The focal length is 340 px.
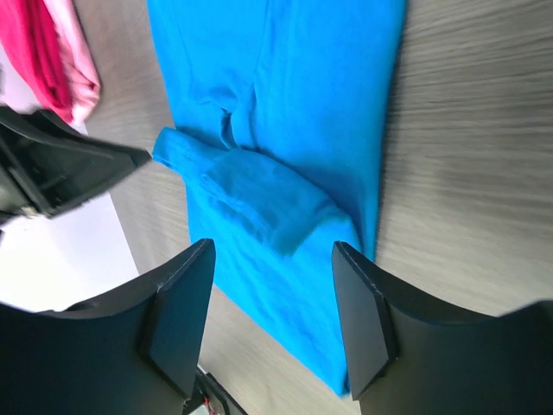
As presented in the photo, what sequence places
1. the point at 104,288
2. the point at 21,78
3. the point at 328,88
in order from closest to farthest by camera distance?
the point at 328,88
the point at 21,78
the point at 104,288

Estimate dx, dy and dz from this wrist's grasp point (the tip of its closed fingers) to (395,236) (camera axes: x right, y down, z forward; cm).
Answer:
(6.5, -0.2, 2.9)

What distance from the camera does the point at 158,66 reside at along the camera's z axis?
32.4 cm

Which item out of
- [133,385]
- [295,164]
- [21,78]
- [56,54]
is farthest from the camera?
[21,78]

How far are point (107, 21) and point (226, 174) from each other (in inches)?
11.82

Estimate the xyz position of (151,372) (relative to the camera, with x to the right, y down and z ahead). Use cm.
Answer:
(-2.9, 3.8, 7.7)

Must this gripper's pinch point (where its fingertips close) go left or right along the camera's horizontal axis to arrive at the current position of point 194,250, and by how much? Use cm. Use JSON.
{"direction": "left", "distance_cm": 2.8}

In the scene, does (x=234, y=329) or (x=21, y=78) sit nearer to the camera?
(x=234, y=329)

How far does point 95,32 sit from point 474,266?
19.62 inches

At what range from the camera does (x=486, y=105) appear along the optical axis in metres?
0.125

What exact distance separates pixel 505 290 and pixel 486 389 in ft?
0.392

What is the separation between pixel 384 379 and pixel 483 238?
94 millimetres

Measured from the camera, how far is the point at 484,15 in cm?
11.5

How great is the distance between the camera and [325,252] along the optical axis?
0.699 feet

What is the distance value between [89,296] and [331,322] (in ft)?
2.441

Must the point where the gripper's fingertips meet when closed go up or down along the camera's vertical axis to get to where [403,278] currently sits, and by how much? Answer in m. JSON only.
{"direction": "down", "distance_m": 0.021}

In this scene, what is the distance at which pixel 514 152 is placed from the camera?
0.403 feet

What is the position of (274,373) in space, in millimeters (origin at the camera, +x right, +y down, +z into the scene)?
(-4, 184, 374)

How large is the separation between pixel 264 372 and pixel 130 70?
15.03 inches

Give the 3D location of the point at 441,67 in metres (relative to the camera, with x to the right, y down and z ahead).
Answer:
(0.064, -0.055, 0.131)

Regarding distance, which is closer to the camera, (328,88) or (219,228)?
(328,88)

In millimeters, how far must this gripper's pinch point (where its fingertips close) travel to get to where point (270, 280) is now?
135

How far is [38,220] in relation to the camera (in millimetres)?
696

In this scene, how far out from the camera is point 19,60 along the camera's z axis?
51.4 centimetres

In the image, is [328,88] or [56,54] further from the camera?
[56,54]

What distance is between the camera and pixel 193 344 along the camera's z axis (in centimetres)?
11.3

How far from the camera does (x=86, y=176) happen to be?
0.955 ft
